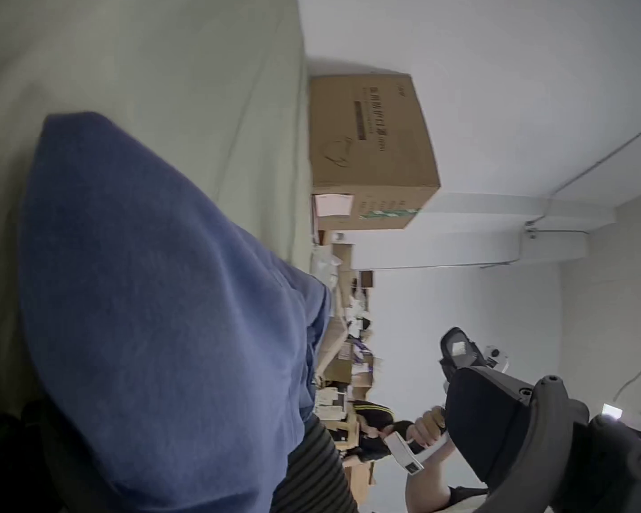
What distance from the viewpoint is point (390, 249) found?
315.2cm

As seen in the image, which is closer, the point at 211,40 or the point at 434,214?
the point at 211,40

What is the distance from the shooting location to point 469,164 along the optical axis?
5.672 ft

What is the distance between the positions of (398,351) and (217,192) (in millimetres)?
3409

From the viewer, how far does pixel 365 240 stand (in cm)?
316.7

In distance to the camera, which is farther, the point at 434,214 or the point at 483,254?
the point at 483,254

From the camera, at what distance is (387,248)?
124.11 inches

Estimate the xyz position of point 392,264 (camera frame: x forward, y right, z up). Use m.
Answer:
(3.157, 0.918, -0.098)

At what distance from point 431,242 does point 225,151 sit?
10.856 feet

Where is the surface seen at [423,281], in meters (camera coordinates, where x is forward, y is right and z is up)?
(3.190, 1.363, -0.338)

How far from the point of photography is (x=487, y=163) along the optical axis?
5.520 ft

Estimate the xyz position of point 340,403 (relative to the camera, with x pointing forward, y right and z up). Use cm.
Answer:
(102.7, 9.9, -66.1)

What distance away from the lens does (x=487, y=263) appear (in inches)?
117.69

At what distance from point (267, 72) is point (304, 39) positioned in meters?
0.875

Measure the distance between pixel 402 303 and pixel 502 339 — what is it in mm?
1651

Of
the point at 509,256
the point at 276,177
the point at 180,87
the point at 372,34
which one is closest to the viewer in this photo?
the point at 180,87

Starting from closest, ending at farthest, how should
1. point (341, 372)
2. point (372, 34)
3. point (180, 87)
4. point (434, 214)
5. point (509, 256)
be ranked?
1. point (180, 87)
2. point (372, 34)
3. point (341, 372)
4. point (434, 214)
5. point (509, 256)

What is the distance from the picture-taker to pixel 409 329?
3121 millimetres

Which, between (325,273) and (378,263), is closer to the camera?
(325,273)

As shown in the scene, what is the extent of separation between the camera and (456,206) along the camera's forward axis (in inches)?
90.82

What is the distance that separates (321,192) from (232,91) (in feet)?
2.583

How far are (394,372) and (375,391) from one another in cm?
35.9
